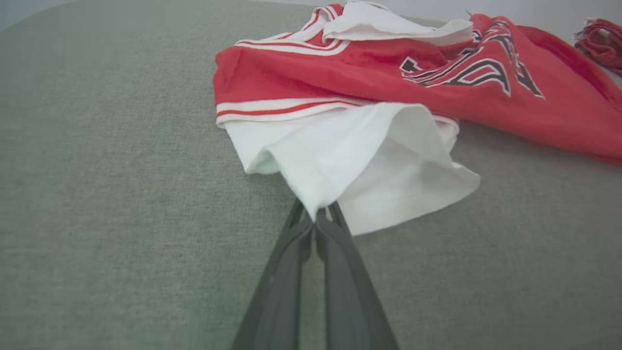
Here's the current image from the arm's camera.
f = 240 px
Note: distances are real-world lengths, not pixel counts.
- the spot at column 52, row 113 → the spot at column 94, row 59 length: 0.070 meters
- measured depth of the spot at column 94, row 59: 0.189 meters
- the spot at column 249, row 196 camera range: 0.133 meters
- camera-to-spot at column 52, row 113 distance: 0.149 meters
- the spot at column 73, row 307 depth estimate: 0.098 meters
